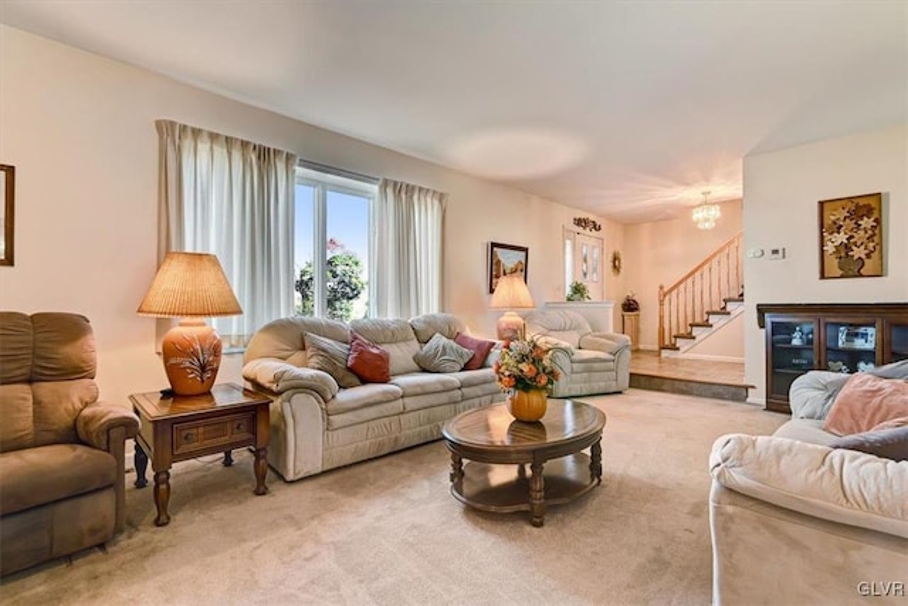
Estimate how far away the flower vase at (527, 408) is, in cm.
259.8
